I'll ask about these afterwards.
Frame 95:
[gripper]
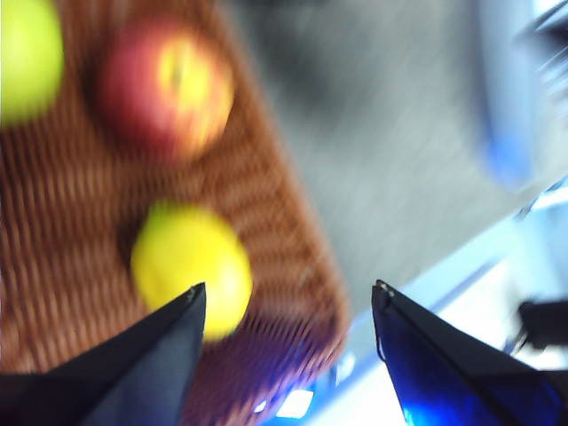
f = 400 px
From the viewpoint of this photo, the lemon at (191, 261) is 224 mm away.
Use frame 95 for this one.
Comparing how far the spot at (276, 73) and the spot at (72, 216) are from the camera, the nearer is the spot at (72, 216).
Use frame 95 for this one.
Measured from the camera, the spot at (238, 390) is 220 mm away.
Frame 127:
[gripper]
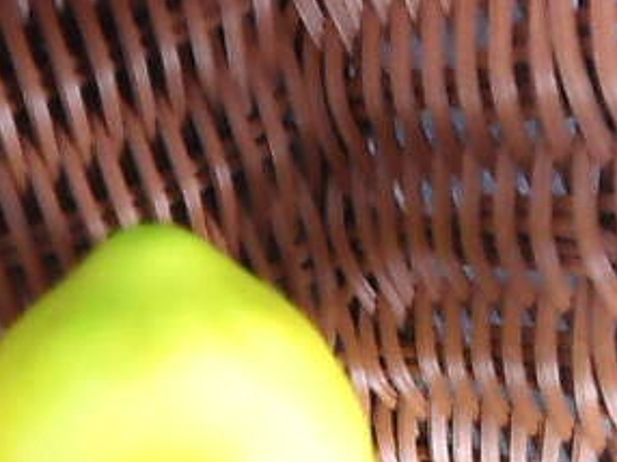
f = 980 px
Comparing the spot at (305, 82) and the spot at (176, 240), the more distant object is the spot at (305, 82).
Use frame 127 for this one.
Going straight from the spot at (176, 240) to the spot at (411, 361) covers 56 mm.
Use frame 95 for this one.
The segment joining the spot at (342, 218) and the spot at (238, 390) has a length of 190 mm.
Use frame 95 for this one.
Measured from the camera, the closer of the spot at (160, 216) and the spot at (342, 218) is the spot at (160, 216).
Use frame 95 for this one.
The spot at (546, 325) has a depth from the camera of 491 mm.
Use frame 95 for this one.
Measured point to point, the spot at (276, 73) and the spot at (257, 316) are 218 mm apart.
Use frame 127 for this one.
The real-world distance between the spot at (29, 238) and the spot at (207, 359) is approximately 48 mm.
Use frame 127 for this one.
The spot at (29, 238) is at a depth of 143 mm.
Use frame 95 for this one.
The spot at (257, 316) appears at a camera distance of 280 mm.
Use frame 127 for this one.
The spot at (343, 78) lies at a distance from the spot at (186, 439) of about 66 mm.
